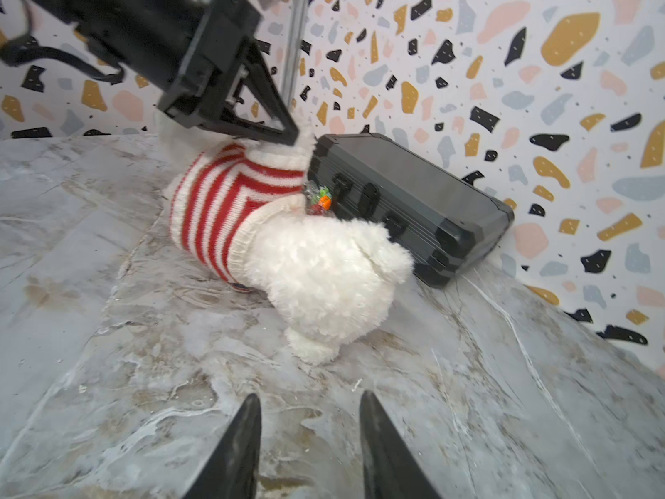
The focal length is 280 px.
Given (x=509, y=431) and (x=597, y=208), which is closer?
(x=509, y=431)

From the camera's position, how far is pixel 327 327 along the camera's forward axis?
255 millimetres

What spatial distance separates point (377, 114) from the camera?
26.37 inches

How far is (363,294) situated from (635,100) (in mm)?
488

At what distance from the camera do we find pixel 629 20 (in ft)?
1.333

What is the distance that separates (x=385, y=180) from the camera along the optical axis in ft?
1.480

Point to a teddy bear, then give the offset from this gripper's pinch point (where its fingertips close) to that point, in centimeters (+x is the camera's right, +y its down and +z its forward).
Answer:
[328,267], offset (0.4, -3.5, 14.8)

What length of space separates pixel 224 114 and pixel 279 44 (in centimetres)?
68.5

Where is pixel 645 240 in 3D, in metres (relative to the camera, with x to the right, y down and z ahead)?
(0.457, -0.012, 0.453)

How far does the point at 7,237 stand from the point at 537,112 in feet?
2.484

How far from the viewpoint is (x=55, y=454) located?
18.0cm

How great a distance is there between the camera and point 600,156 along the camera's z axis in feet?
1.507

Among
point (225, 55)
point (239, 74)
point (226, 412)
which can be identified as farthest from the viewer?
point (226, 412)

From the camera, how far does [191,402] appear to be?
0.229 metres

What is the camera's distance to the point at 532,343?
0.416m

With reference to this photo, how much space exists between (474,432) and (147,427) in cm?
29.6

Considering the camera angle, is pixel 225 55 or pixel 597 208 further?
pixel 597 208

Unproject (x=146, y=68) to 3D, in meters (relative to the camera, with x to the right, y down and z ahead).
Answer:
(-0.116, -0.105, 0.164)

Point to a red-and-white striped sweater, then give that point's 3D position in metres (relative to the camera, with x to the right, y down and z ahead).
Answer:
(220, 202), at (-0.102, -0.040, 0.247)
